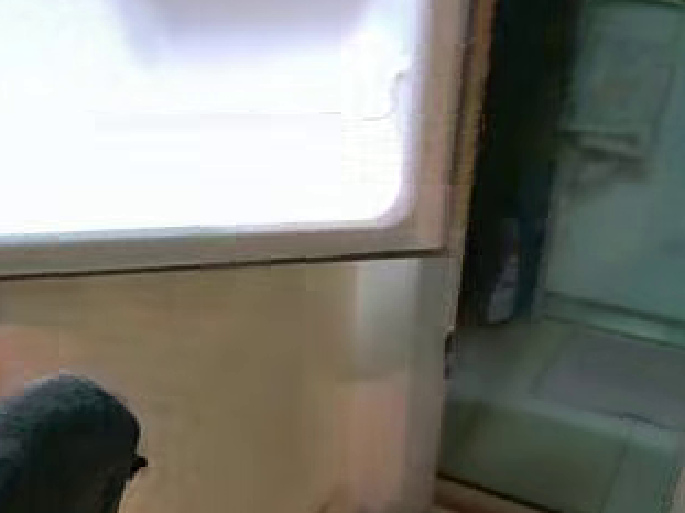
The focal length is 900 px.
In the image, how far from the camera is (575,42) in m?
1.04

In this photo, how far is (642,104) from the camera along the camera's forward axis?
3.367 feet

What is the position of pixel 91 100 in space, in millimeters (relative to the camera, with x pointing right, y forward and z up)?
(-121, 437, 74)

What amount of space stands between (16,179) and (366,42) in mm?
181

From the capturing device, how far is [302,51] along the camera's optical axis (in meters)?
0.44

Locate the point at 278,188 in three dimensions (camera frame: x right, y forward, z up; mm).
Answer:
(-32, 449, 33)

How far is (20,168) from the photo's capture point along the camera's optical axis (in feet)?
1.44

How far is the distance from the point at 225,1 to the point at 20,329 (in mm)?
291

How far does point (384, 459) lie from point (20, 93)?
0.78 m

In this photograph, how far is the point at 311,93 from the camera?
0.44m

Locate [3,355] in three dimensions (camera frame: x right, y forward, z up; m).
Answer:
(-0.229, 0.595, -0.067)

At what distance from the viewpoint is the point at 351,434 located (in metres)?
1.10

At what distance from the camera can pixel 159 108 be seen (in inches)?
17.34

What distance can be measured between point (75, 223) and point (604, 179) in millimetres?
775

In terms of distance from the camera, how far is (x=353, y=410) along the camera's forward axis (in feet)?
3.57

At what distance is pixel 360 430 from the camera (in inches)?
43.25
